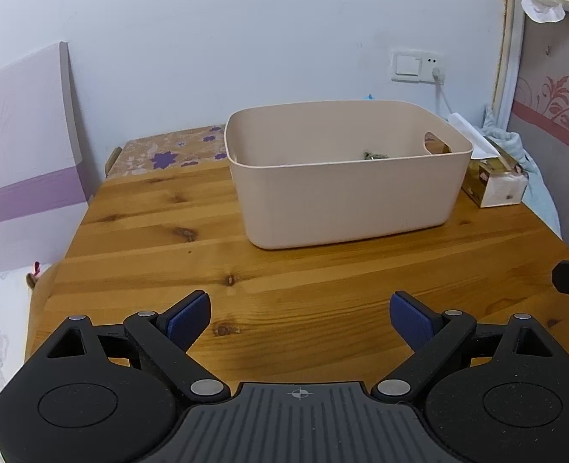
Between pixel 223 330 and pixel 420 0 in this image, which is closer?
pixel 223 330

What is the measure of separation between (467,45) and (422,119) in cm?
51.9

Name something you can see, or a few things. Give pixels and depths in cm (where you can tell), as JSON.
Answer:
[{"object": "beige plastic bin", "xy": [344, 196], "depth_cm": 31.6}, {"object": "wooden table", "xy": [302, 281], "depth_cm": 34.0}, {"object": "purple-and-white panel", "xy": [17, 162]}]

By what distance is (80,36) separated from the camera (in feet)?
1.666

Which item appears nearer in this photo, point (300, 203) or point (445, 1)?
point (300, 203)

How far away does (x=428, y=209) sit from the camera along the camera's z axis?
0.356 m

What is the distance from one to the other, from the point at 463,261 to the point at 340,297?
16.7 cm

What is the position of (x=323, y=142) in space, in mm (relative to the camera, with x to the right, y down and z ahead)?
(61, -142, 488)

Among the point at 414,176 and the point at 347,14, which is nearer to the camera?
the point at 414,176

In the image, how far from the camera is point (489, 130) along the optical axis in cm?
73.6

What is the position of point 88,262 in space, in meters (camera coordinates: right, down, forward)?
(-0.269, 0.044, 0.373)

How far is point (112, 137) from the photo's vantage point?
686mm

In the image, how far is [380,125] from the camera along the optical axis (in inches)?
18.97

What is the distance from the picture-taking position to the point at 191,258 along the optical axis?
374 mm

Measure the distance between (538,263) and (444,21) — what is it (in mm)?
680

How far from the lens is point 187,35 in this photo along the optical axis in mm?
577

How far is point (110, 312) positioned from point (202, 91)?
21.57 inches

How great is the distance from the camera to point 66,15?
46.3 cm
